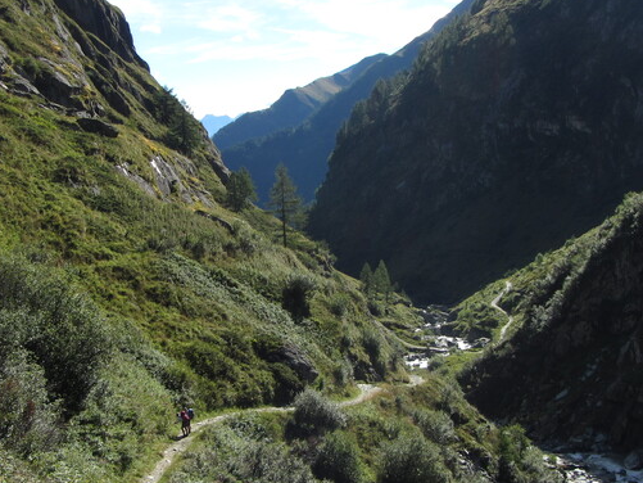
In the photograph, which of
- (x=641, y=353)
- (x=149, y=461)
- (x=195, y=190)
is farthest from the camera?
(x=195, y=190)

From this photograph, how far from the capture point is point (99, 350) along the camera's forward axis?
810 inches

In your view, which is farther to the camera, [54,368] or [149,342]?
[149,342]

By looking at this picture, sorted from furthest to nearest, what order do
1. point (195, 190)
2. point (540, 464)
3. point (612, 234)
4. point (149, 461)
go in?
point (195, 190) > point (612, 234) > point (540, 464) > point (149, 461)

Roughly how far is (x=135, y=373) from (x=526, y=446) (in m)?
30.6

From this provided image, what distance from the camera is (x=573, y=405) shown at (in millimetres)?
52485

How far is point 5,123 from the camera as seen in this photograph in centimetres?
4528

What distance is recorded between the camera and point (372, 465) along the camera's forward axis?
2712cm

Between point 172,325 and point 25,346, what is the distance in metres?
14.5

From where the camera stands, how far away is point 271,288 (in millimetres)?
48195

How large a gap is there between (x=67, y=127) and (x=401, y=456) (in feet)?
153

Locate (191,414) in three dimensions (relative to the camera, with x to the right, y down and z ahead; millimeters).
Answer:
(-5802, 7664, 23742)

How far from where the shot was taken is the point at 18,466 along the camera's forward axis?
450 inches

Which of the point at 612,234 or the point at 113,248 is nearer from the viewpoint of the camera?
the point at 113,248

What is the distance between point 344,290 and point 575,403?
1118 inches

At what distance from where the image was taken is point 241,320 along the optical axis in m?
38.2

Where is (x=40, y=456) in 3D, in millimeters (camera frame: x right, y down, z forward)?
(-7787, 5944, 14406)

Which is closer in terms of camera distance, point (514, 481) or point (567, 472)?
point (514, 481)

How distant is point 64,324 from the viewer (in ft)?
67.0

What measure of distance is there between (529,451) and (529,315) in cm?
2814

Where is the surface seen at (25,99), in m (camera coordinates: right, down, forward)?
(-30.04, -14.28, 53.81)

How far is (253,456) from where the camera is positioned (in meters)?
22.5

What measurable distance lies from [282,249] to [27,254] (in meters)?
40.9
